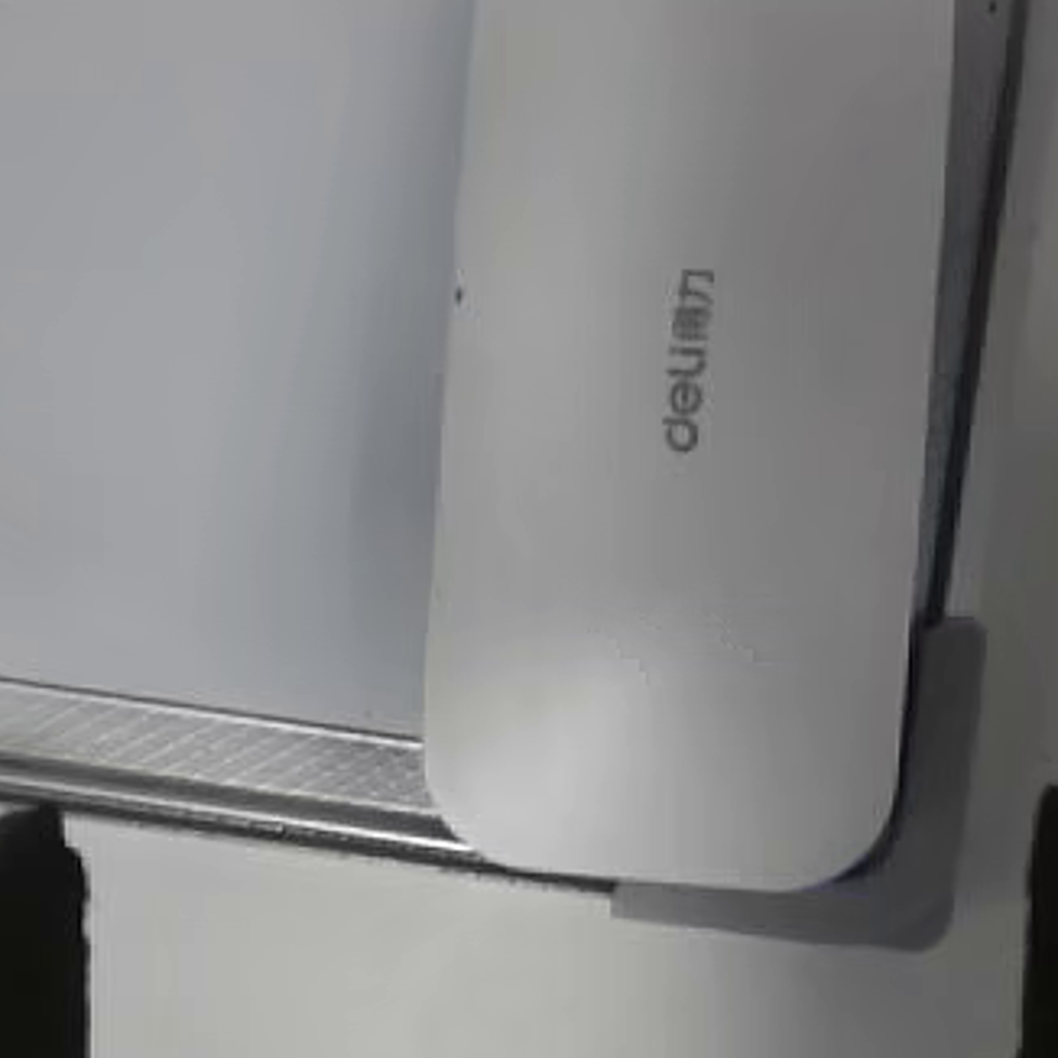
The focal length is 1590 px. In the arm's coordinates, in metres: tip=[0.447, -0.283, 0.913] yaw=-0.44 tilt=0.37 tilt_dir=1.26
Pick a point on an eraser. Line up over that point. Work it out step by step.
Eraser: at (689, 378)
Going straight down, the gripper lands at: (573, 718)
Offset right in the image ≈ 0.016 m
Offset up in the image ≈ 0.047 m
Image right, in the arm's axes = (cos(yaw), sin(yaw)) = (cos(-0.44), sin(-0.44)) = (0.905, -0.426)
Image up, in the arm's axes = (-sin(yaw), cos(yaw)) = (0.426, 0.905)
Move = offset right × image right + offset up × image up = 0.016 × (0.905, -0.426) + 0.047 × (0.426, 0.905) = (0.035, 0.036) m
New position = tip + move = (0.447, -0.283) + (0.035, 0.036) = (0.482, -0.247) m
Distance to move = √(0.035² + 0.036²) = 0.050 m
Already lined up (within 0.02 m)? 0.050 ≥ 0.02, so no
